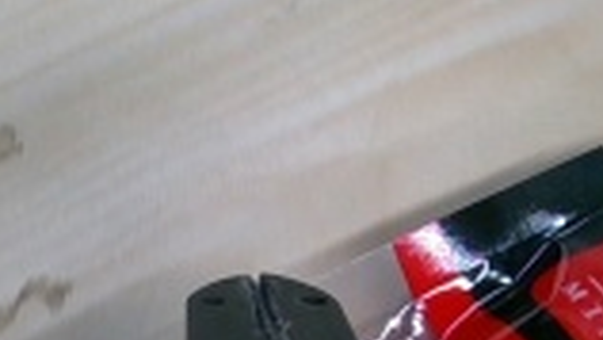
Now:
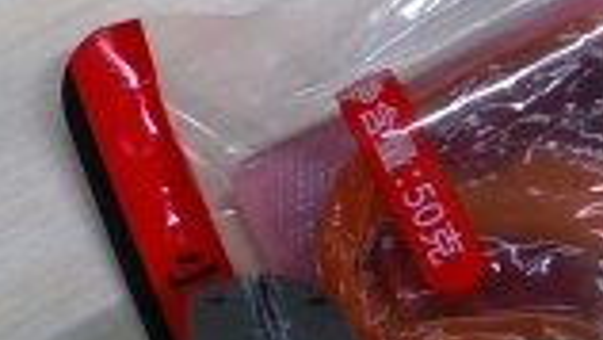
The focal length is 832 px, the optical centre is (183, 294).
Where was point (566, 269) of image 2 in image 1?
out of view
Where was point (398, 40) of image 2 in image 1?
out of view
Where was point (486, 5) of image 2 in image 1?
out of view
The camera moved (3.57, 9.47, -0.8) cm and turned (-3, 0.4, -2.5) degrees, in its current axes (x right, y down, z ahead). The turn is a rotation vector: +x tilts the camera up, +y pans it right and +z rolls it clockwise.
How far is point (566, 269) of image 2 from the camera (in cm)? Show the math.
Same point in image 1: out of view, so can't triangulate
Depth by eye: about 10.2 cm
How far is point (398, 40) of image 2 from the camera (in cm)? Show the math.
Same point in image 1: out of view, so can't triangulate
Depth by eye: about 11.4 cm
